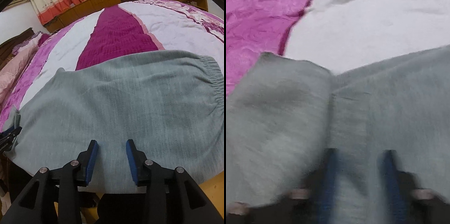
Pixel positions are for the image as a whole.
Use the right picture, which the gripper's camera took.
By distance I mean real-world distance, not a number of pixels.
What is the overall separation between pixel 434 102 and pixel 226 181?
155 millimetres

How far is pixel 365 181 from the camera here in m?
0.110

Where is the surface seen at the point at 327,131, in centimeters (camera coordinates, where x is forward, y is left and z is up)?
(11.9, 0.6, -1.2)

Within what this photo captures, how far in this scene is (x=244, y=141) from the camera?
0.119 m

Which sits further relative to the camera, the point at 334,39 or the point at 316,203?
the point at 334,39

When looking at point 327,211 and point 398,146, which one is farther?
point 398,146

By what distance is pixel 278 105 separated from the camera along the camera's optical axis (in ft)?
0.419

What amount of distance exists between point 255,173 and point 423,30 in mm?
190

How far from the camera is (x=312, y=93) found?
12.9 cm

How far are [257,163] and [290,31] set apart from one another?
162 millimetres

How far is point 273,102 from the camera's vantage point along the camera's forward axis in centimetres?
12.9

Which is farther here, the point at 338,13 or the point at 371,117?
the point at 338,13

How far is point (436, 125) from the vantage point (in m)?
0.116

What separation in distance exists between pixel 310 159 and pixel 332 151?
0.043 ft

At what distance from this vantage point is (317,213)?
0.217ft

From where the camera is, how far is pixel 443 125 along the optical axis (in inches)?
4.52

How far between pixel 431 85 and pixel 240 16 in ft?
1.091

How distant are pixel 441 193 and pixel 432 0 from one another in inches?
8.81

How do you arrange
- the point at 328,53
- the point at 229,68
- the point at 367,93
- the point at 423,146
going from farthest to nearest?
the point at 229,68 → the point at 328,53 → the point at 367,93 → the point at 423,146

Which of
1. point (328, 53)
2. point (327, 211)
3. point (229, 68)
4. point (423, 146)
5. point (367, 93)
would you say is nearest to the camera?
point (327, 211)

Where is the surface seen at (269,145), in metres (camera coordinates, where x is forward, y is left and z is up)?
(0.114, 0.040, -0.020)

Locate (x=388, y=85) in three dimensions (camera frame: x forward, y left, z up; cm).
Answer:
(13.7, -3.5, 1.8)

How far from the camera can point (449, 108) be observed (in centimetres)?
11.9
